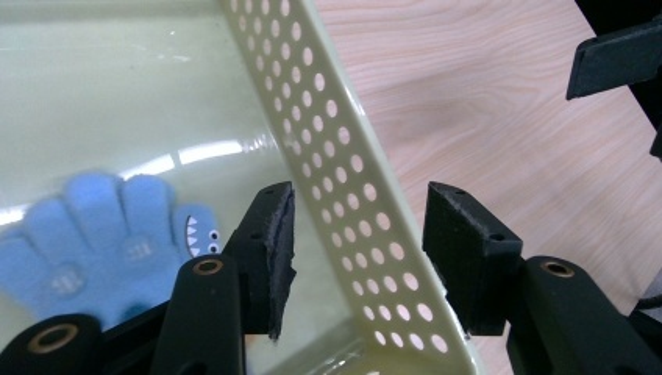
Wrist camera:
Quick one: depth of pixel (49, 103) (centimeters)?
17.9cm.

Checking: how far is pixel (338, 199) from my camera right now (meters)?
0.187m.

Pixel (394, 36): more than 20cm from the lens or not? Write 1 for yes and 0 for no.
1

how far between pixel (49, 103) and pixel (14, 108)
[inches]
0.6in.

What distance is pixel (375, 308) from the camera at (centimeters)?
18.7cm.

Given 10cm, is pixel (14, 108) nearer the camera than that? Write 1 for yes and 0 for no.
0

